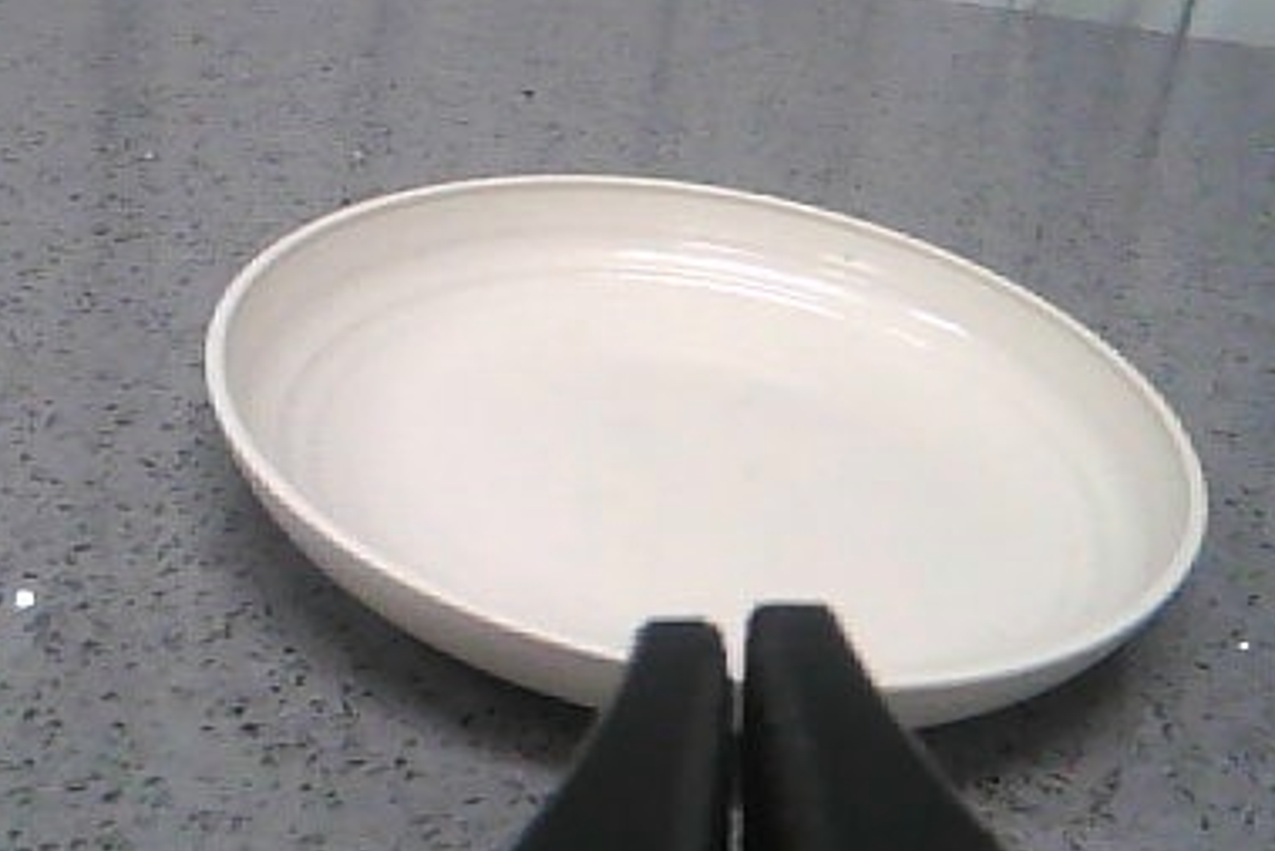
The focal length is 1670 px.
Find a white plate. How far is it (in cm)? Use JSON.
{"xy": [701, 412], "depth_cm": 36.1}
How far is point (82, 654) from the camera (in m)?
0.27
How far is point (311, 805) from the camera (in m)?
0.25
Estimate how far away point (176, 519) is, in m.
0.31
